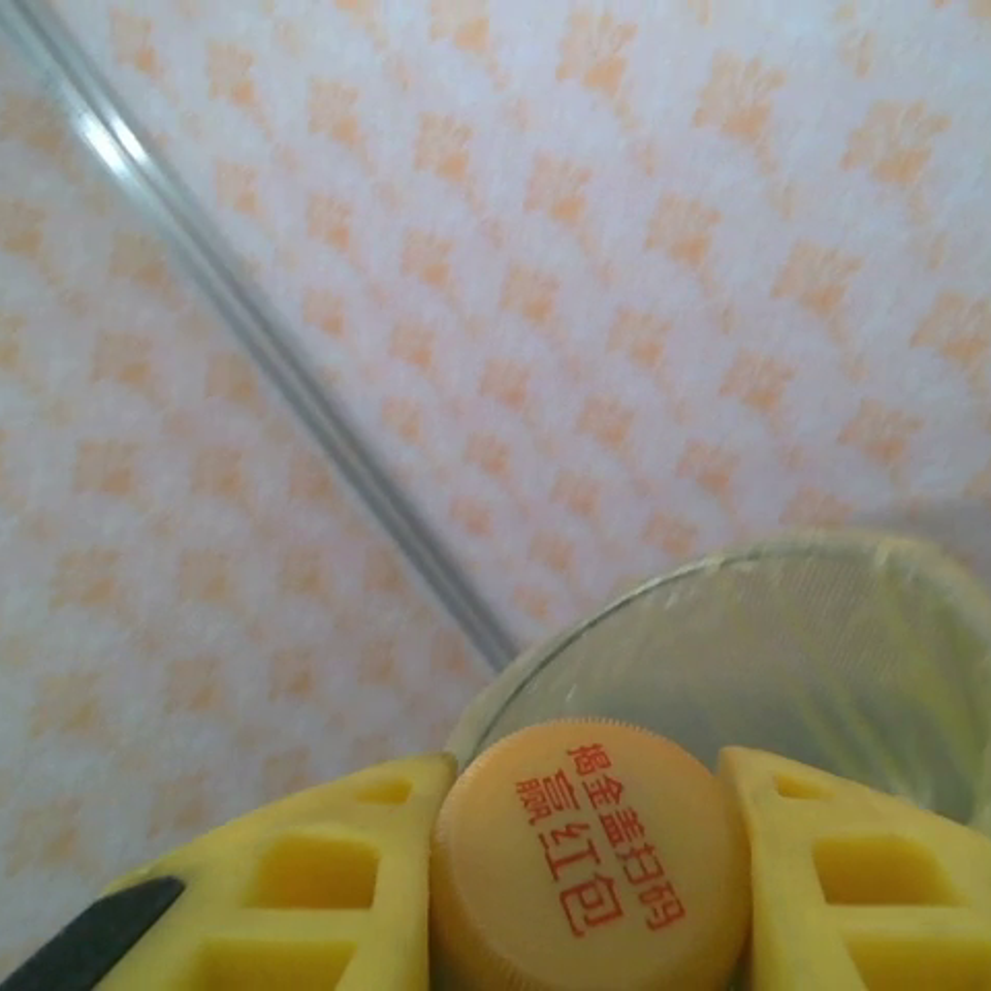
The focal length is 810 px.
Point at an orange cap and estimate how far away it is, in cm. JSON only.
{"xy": [591, 855], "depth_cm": 6.9}
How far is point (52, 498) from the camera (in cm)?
62.0
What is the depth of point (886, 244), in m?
0.490
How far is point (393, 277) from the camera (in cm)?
67.9
